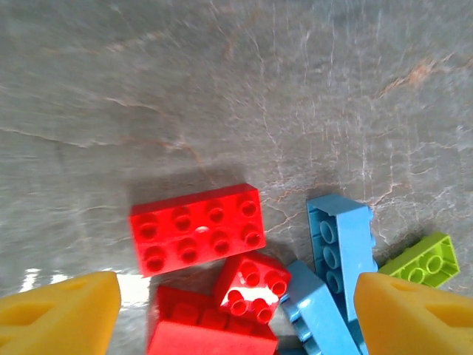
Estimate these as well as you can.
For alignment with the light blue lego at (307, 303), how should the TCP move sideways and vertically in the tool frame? 3.7 centimetres to the right, 5.2 centimetres down.
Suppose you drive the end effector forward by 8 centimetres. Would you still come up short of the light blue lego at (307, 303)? No.
